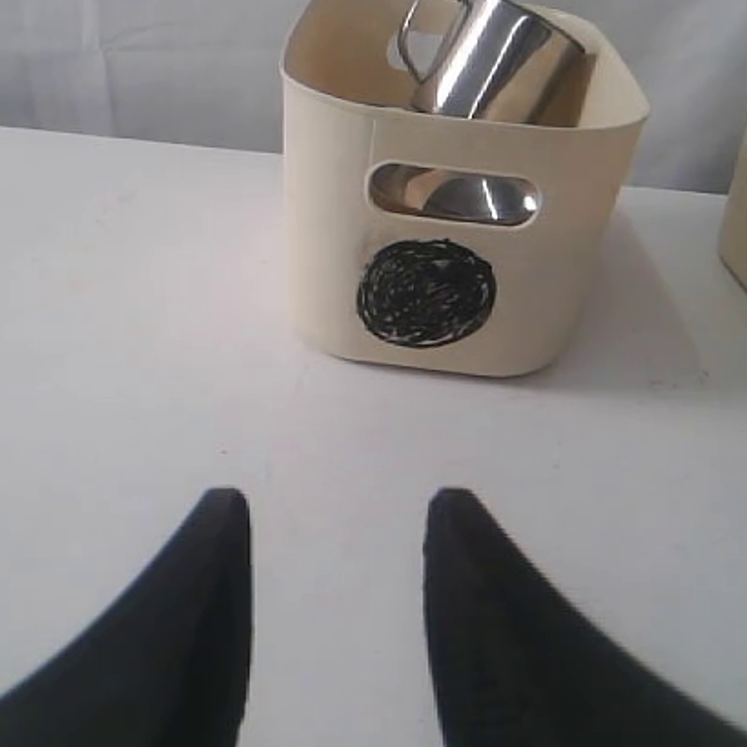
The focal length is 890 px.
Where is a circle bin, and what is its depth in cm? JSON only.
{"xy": [396, 288], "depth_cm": 43.7}
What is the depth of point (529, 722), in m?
0.068
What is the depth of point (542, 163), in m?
0.392
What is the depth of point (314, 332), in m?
0.470
